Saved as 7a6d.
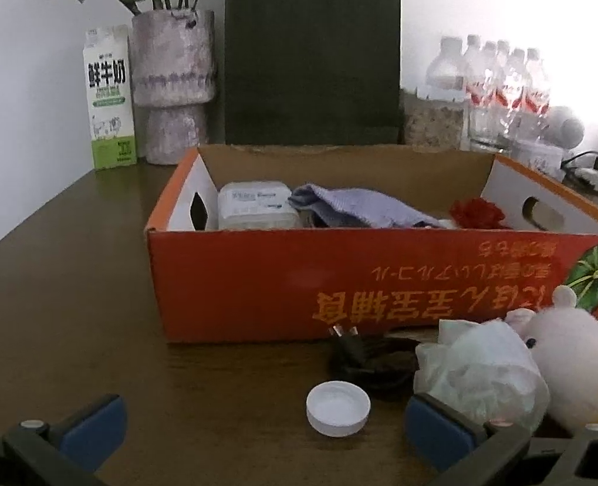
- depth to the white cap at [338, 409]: 8 inches
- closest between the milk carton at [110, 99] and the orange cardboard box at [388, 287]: the orange cardboard box
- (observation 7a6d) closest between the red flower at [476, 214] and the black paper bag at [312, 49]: the red flower
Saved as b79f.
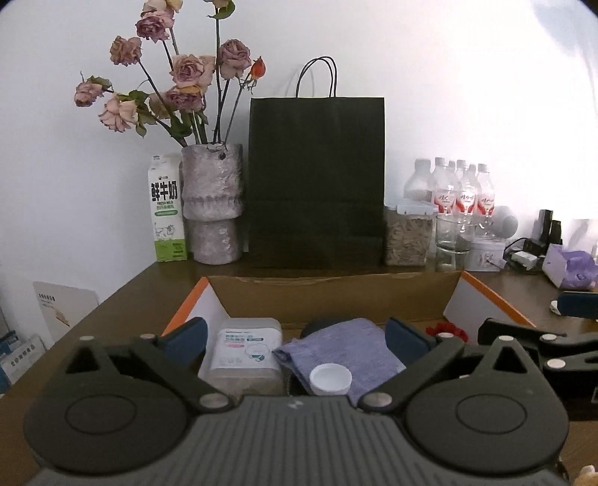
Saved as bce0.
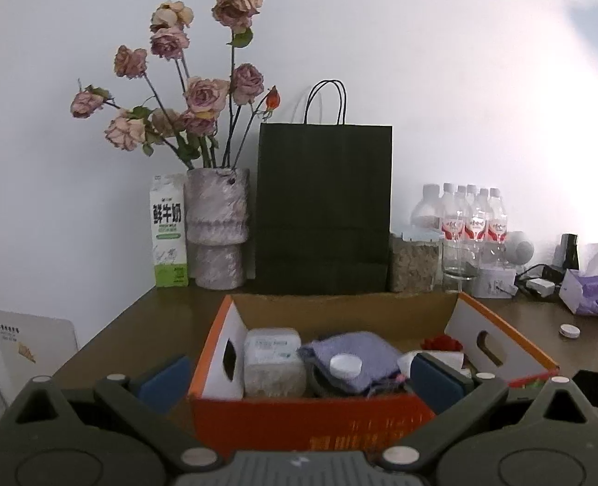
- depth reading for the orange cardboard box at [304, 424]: 9 inches
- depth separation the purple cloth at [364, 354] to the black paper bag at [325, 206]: 12 inches
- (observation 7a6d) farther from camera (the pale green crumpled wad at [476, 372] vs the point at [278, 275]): the point at [278, 275]
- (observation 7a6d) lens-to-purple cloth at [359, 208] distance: 13 inches
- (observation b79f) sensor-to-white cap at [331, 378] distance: 7 inches
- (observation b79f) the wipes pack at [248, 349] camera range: 9 inches
